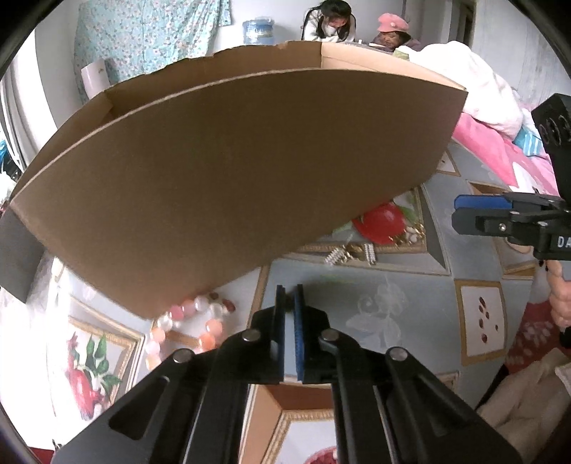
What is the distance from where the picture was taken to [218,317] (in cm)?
12.1

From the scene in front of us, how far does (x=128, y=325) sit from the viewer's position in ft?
0.373

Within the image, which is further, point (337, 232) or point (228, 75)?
point (228, 75)

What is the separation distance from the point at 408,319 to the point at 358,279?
1.72 inches

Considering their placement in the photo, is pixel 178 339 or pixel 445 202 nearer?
pixel 178 339

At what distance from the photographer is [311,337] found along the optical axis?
0.082m

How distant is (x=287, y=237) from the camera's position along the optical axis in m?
0.130

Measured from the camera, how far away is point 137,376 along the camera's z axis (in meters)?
0.094

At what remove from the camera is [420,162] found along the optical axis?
0.494 feet

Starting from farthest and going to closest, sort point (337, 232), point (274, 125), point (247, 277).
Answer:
point (337, 232)
point (247, 277)
point (274, 125)

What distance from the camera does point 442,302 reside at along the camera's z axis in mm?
121

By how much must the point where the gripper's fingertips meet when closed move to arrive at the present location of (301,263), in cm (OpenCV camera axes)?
(1.0, -2.0, 1.3)

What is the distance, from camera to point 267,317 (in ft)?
0.307

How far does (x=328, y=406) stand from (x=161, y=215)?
0.395ft

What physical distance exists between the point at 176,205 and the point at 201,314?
0.260 feet

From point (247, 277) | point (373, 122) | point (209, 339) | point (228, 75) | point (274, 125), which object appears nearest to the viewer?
point (274, 125)

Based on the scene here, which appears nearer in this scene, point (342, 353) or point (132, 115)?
point (132, 115)

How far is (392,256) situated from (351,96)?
113 millimetres

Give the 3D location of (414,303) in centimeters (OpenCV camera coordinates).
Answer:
(8.5, 4.2, 12.3)

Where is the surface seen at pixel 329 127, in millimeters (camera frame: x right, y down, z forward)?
(18, -45, 78)

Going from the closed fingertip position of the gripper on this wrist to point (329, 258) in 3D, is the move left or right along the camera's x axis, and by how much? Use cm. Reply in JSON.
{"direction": "right", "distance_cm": 2.9}

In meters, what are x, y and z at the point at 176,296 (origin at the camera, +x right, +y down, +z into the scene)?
(-0.066, 0.034, 0.119)

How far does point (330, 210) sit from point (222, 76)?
22.0 centimetres

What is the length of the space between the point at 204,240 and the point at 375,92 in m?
0.100

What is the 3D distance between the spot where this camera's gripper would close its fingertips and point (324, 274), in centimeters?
2.9

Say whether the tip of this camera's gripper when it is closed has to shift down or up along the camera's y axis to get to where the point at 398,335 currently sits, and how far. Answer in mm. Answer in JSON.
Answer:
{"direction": "down", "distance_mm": 23}

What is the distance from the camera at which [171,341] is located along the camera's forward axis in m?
0.111
